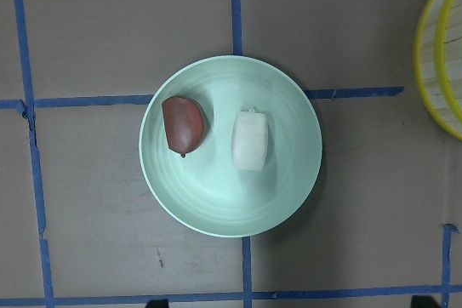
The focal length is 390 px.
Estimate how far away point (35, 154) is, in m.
0.458
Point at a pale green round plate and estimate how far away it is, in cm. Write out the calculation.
Location: (221, 200)
Edge pixels: (139, 146), (321, 146)
Size in the image = 321 - 139 = 182 px
Actual size: about 19.9 cm
Distance = focal length * actual size / size in the image = 390 * 19.9 / 182 = 42.6 cm
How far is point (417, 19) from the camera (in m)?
0.438
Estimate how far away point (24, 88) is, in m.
0.448
